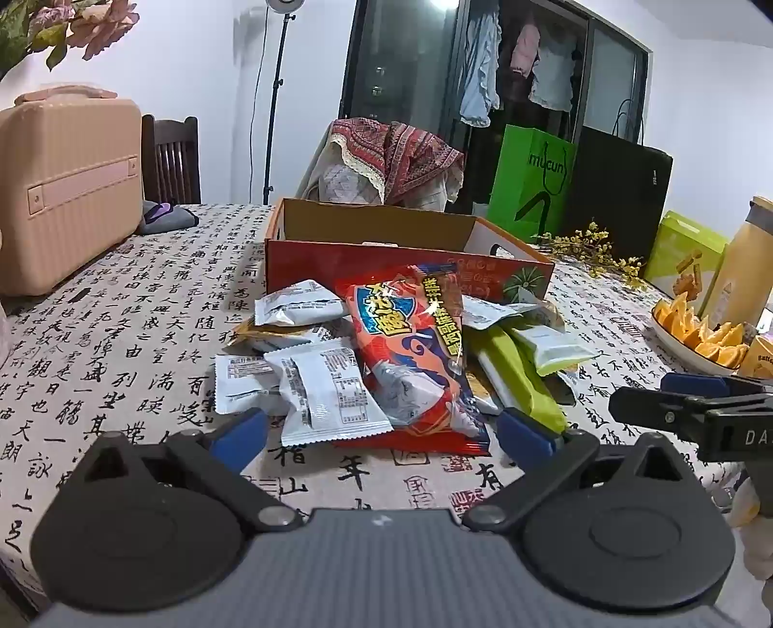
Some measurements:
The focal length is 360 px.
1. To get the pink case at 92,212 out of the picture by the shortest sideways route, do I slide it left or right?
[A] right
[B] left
[B]
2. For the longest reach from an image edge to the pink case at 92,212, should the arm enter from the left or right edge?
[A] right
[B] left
[A]
